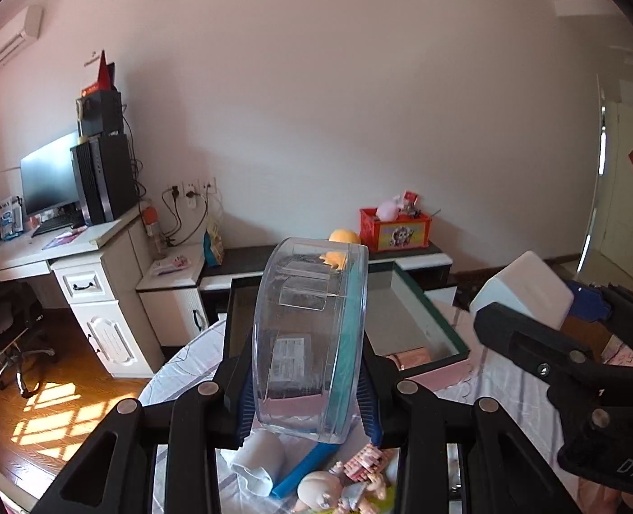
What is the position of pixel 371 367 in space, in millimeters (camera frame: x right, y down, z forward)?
(18, 36, 85)

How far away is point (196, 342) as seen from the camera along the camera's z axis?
36.4 centimetres

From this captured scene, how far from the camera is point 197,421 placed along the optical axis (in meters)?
0.058

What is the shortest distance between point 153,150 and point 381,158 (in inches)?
44.84

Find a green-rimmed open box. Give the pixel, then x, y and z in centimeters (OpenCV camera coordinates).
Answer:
[427, 309], at (15.5, 7.2, 36.2)

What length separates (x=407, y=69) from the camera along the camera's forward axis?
1.149 m

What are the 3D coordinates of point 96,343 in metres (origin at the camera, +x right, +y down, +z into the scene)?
(-0.971, 0.379, 0.903)

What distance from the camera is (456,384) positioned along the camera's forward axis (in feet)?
0.941

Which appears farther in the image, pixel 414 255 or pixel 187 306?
pixel 414 255

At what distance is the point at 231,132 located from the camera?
1155 millimetres

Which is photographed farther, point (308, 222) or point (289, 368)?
point (308, 222)

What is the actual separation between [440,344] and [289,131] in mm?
1163

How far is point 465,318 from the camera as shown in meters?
0.395

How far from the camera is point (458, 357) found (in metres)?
0.266

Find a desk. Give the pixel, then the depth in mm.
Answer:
(84, 246), 730 mm

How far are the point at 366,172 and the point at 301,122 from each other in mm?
408

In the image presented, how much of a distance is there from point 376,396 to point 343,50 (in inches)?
57.06

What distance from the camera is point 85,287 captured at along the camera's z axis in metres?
0.784

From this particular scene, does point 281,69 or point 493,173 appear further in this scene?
point 493,173
